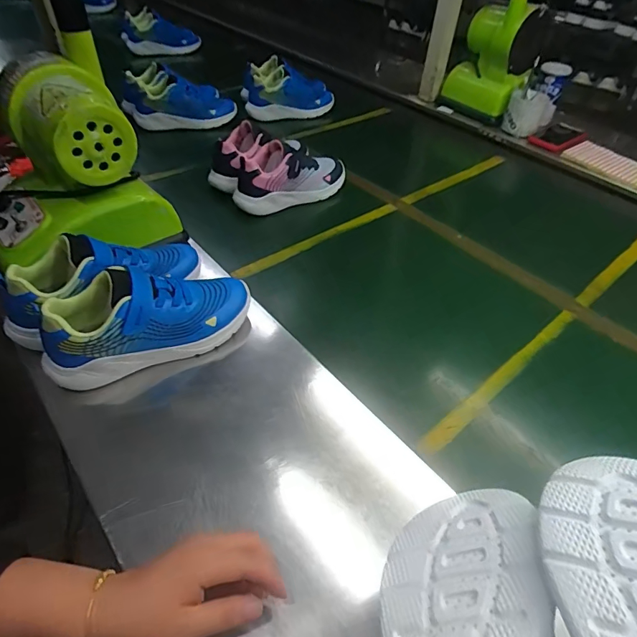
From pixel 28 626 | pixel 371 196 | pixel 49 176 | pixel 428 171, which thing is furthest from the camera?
pixel 428 171

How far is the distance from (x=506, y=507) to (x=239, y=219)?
2.191 feet

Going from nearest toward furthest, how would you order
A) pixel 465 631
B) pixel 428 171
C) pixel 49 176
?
pixel 465 631
pixel 49 176
pixel 428 171

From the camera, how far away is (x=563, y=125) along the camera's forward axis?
161.6 centimetres

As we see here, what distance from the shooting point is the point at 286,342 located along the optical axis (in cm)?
98.8

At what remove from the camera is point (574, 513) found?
0.23 m

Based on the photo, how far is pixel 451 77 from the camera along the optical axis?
106.1cm

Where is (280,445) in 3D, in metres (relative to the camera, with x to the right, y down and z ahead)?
(-0.087, 0.295, 1.004)

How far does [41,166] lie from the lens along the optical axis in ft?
1.87

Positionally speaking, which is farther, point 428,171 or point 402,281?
point 402,281

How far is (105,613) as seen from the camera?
0.29m

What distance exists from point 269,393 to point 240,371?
3.32 inches

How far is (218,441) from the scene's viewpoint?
1.00 m

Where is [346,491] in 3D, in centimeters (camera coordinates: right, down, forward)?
(6.3, 38.5, 96.4)

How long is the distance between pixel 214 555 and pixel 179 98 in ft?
3.12

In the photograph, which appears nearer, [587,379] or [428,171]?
[587,379]

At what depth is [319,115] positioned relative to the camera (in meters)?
1.08

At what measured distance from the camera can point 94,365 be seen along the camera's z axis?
1.476ft

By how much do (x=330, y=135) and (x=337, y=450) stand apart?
0.76 metres

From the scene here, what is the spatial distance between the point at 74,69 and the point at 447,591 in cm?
64.9

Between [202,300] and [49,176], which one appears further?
[49,176]

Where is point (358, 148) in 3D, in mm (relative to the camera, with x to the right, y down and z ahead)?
(99, -424, 1080)

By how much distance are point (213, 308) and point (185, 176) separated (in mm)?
475
